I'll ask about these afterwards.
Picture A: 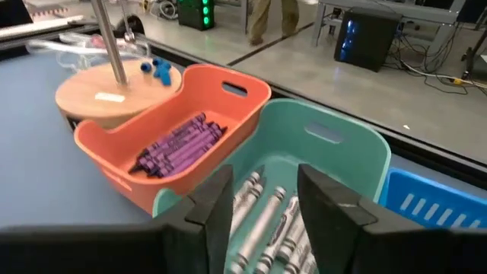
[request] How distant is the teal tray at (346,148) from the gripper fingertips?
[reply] Around 12.1 cm
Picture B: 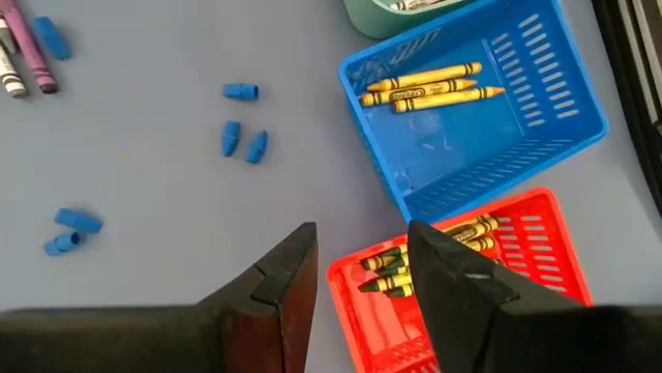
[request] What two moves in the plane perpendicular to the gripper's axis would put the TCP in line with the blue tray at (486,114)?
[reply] Right by 11.3 cm; up by 1.5 cm
